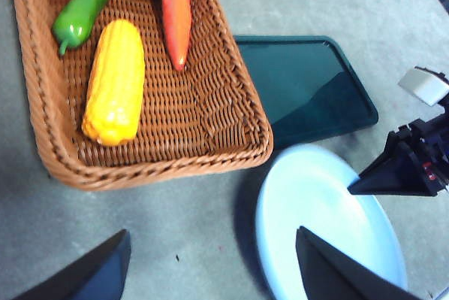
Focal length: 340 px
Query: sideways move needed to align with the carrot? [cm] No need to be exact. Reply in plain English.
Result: To line the gripper up with the carrot, it needs to move 4 centimetres left.
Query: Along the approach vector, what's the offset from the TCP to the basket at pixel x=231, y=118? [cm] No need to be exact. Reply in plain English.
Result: The axial distance from the jaws to the basket is 23 centimetres.
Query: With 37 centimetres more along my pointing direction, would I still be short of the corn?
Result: No.
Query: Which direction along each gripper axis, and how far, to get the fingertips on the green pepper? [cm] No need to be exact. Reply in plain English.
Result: For the jaws to reach the green pepper, they need to travel 12 centimetres left, 9 centimetres up and 25 centimetres forward.
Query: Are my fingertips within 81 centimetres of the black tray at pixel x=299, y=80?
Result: Yes.
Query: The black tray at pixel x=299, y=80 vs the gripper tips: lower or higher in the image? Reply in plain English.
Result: In the image, the black tray at pixel x=299, y=80 appears higher than the gripper tips.
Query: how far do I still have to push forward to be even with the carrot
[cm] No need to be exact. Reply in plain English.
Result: The approach depth from the fingertips to the carrot is about 29 centimetres.
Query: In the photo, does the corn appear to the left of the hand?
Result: Yes.
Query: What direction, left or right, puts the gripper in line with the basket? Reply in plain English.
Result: In the photo, the basket is found to the right of the gripper.
